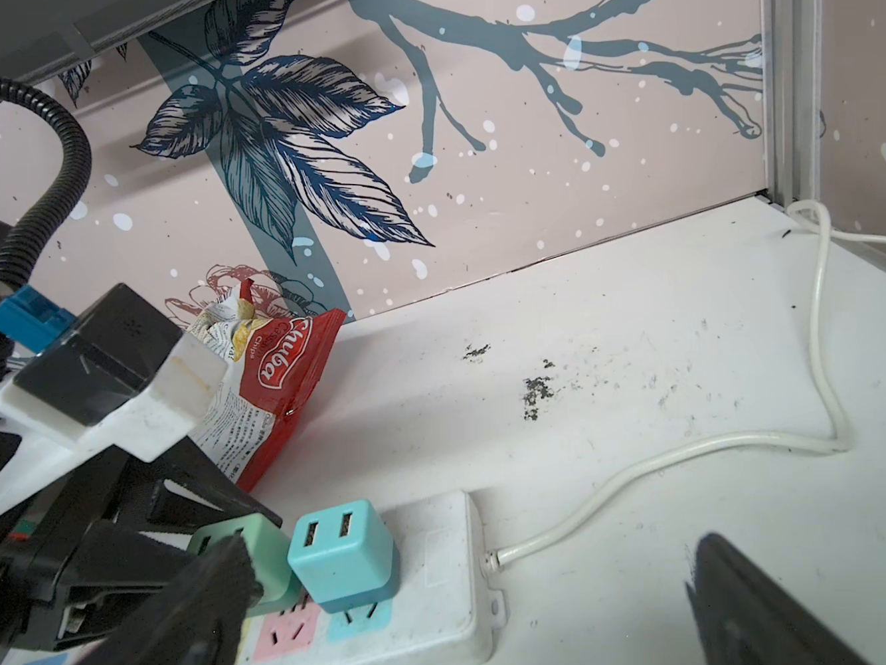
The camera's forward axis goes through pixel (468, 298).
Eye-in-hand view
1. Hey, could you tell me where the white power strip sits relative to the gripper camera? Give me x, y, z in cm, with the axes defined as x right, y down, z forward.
[-7.8, 16.3, 21.7]
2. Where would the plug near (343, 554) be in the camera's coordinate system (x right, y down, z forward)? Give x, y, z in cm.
[-6.0, 11.1, 20.8]
